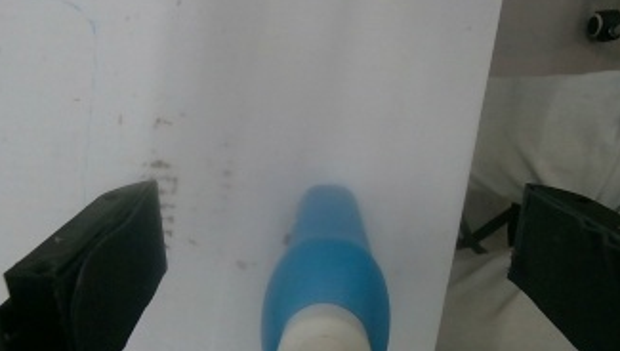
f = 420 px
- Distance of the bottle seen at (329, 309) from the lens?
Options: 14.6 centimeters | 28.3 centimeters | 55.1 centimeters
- 14.6 centimeters
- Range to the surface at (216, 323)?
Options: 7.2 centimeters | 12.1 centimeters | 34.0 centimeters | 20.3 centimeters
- 34.0 centimeters
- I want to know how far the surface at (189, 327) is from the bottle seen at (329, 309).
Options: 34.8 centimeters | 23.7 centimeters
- 23.7 centimeters
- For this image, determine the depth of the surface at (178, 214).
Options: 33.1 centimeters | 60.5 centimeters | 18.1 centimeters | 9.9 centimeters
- 33.1 centimeters
